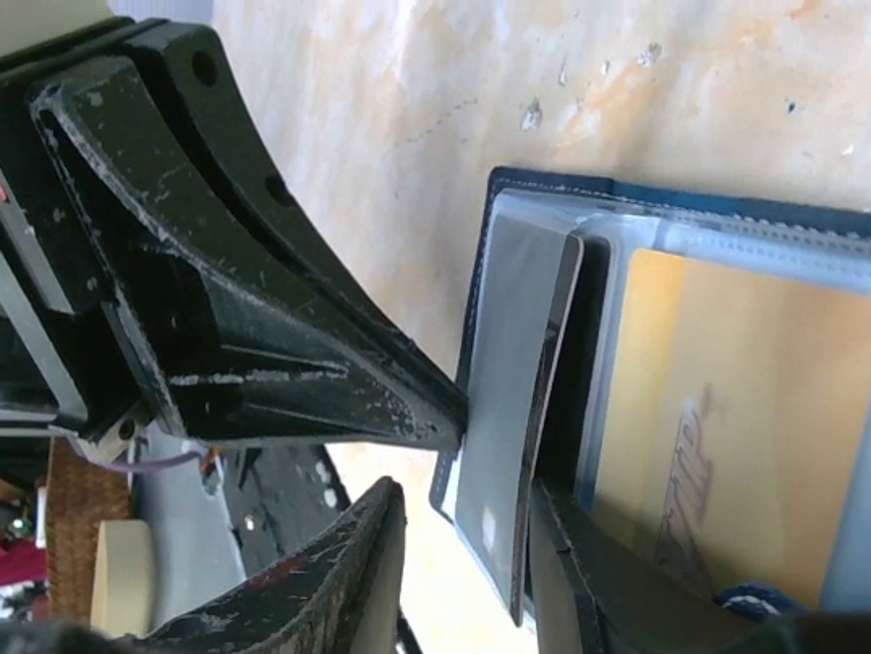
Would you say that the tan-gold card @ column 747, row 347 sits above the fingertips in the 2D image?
Yes.
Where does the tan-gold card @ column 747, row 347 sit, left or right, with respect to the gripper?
It's right for the tan-gold card @ column 747, row 347.
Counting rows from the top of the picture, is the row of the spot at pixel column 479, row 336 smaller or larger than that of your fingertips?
The row number is smaller for the spot at pixel column 479, row 336.
